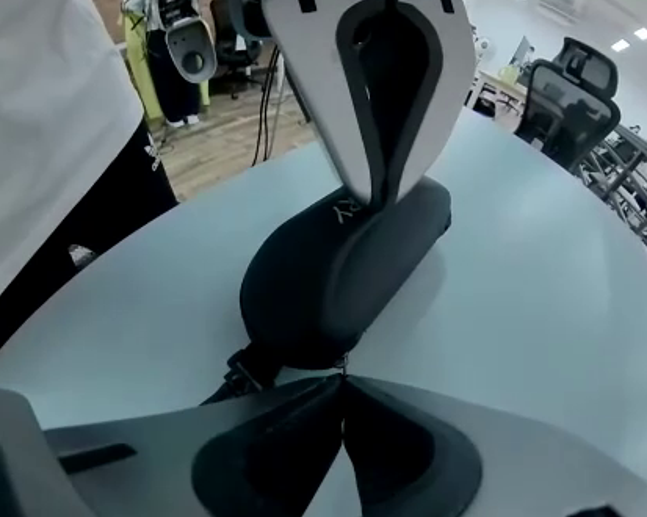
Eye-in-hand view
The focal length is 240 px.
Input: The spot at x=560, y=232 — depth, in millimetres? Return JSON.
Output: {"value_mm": 223}
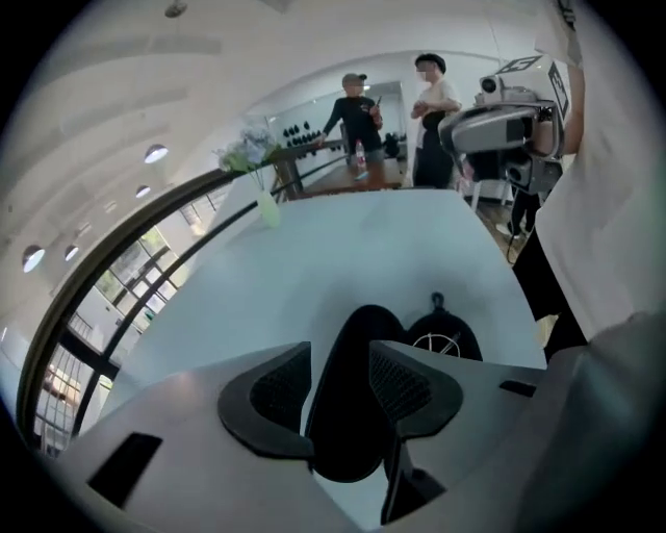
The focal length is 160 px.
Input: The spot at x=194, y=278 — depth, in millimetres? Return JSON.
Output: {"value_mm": 370}
